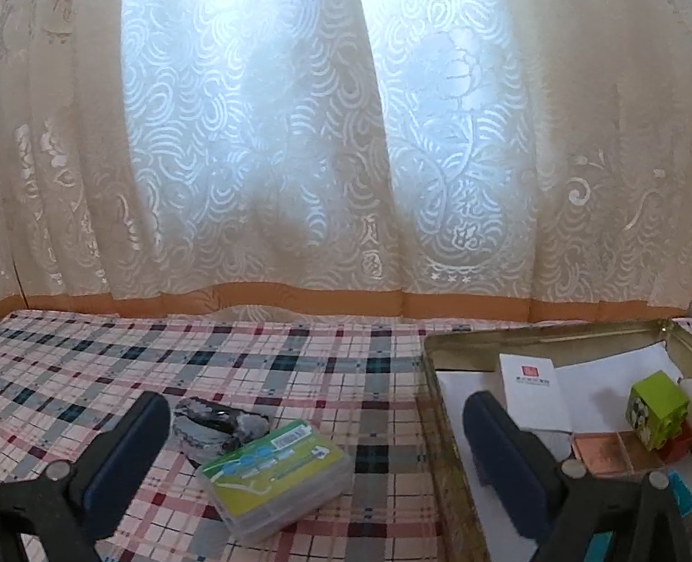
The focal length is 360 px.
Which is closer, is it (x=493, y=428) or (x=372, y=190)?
(x=493, y=428)

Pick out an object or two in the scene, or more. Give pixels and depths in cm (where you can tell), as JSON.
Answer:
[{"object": "clear card case", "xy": [277, 473]}, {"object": "plaid cloth", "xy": [37, 390], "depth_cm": 23.7}]

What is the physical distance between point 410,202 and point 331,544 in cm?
29.0

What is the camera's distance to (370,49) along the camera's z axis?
271 millimetres

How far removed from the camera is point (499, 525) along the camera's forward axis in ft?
0.464

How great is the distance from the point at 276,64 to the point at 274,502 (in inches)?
13.86

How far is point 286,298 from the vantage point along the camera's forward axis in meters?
0.390

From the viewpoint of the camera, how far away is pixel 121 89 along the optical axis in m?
0.275

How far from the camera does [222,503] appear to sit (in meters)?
0.144

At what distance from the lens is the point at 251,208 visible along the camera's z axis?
1.210 ft

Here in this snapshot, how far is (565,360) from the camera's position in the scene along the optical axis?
0.264 metres

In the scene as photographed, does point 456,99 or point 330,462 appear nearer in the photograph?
point 330,462

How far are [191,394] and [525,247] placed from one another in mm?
346

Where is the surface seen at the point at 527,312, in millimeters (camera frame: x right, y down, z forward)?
(207, 33, 363)

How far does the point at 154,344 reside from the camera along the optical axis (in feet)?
1.101

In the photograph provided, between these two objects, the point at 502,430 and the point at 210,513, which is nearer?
the point at 502,430

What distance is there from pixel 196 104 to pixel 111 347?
0.926ft

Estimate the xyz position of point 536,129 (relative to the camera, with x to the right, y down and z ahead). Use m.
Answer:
(0.193, -0.151, 0.293)
